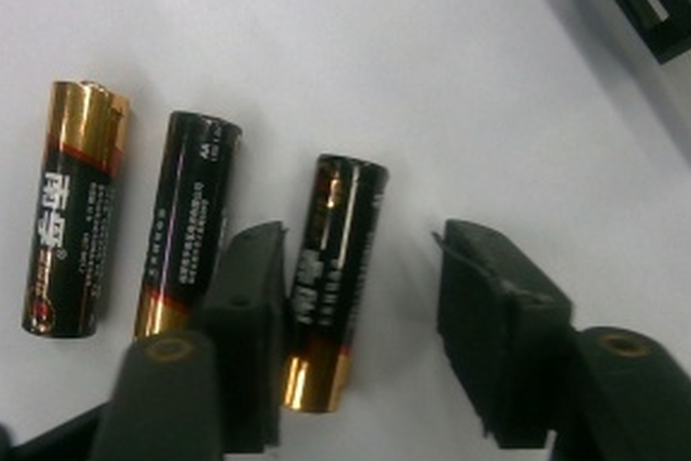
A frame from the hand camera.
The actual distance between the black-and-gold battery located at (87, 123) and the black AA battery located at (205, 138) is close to 23 millimetres.
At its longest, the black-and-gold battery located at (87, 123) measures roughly 49 millimetres.
